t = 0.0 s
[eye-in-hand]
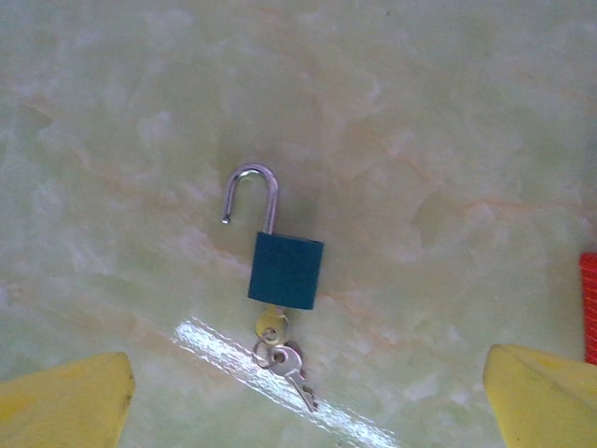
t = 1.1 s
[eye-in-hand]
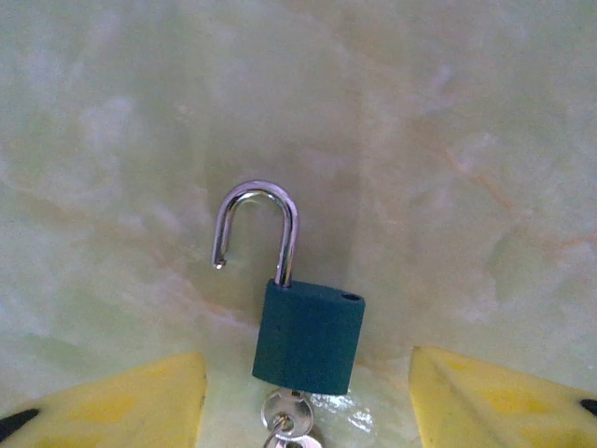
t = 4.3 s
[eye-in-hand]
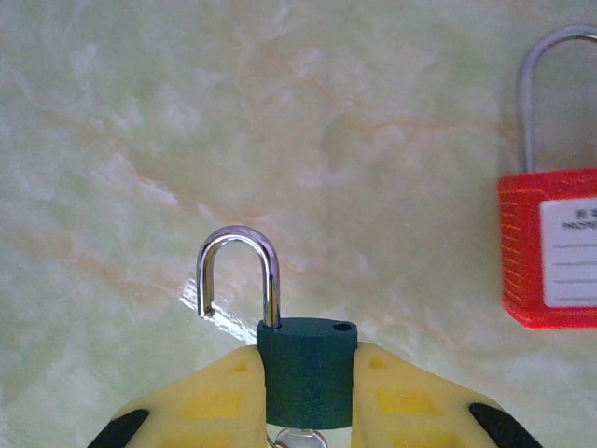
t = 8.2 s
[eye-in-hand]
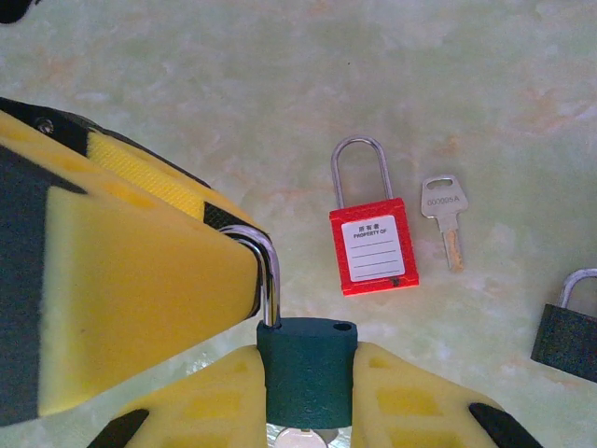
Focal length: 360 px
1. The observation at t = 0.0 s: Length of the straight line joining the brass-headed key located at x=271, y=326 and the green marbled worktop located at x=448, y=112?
10 centimetres
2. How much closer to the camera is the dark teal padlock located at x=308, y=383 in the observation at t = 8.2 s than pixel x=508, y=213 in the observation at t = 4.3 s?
3 centimetres
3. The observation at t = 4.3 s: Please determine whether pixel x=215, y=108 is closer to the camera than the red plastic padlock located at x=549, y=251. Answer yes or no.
no
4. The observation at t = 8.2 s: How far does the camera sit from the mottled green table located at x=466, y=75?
20 centimetres
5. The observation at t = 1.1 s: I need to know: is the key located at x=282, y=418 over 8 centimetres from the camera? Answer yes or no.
yes
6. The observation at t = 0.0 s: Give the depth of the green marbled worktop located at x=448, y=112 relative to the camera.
13 centimetres
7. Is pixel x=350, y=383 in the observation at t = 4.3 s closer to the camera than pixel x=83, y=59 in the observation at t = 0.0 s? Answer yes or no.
yes
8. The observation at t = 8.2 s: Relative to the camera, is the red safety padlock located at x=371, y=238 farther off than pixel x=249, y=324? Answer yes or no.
no
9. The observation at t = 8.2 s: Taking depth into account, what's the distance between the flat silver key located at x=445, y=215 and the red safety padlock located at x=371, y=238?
4 centimetres
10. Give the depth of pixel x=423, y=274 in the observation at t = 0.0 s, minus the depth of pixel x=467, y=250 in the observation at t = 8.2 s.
-6 centimetres
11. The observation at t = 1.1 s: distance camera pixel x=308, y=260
10 centimetres
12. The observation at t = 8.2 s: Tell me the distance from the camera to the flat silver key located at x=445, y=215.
19 centimetres
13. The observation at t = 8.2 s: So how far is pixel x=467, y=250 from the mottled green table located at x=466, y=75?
10 centimetres
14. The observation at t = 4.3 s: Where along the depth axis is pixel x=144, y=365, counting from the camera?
15 centimetres
